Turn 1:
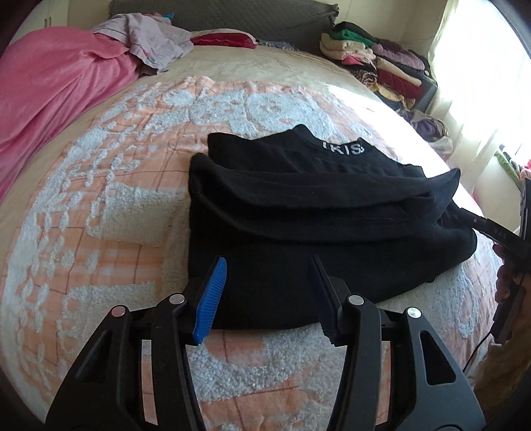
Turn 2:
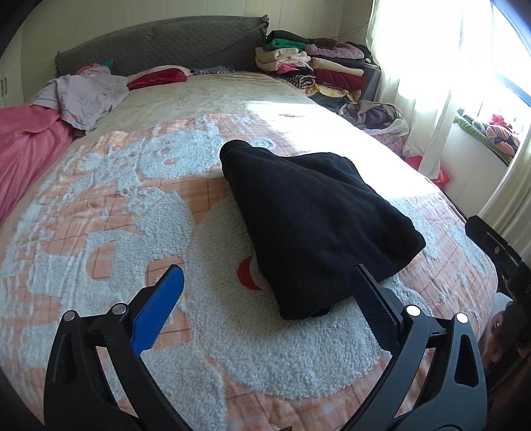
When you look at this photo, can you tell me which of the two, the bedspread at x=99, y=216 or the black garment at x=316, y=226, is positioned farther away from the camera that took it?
bedspread

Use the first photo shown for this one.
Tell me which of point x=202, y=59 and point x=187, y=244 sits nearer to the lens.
point x=187, y=244

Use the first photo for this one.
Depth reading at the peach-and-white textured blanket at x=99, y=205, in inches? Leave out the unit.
6.7

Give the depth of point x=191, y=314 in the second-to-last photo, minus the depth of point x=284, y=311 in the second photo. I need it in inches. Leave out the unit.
-3.3

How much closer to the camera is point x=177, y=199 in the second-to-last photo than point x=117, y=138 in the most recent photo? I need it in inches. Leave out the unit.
8.3

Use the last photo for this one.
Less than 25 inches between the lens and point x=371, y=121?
no

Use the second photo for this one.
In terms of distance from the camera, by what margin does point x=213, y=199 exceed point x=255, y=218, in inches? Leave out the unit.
3.4

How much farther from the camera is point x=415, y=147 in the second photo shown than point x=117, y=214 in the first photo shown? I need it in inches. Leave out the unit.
40.2

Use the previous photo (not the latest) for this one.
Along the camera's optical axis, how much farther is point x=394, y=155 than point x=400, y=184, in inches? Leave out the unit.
6.8

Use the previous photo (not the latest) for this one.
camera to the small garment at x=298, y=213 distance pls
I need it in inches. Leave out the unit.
6.4

